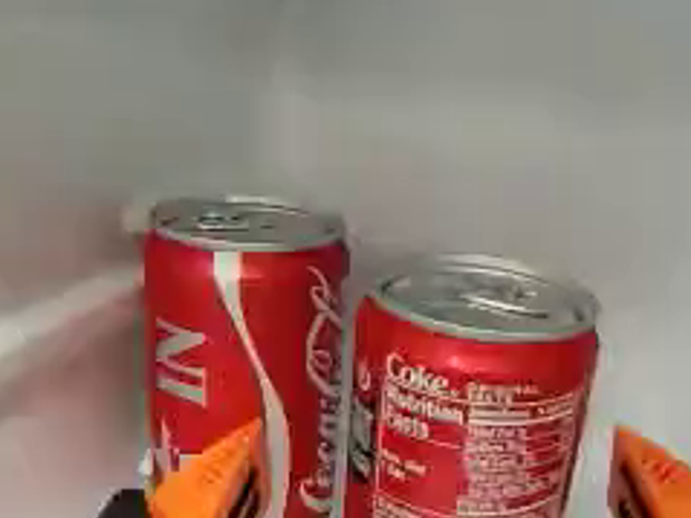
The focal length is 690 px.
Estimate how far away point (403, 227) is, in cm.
27.2
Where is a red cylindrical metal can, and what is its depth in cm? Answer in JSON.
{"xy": [472, 348], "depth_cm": 14.2}
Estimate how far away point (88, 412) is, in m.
0.20
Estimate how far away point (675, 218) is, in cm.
25.1
